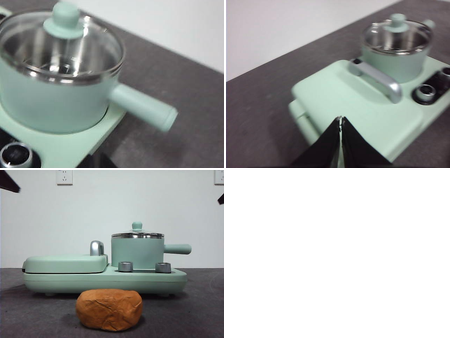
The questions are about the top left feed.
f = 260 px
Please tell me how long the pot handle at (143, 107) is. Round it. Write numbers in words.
eight centimetres
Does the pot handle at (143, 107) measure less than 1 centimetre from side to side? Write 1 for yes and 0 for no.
0
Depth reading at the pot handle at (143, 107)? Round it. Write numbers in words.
thirty centimetres
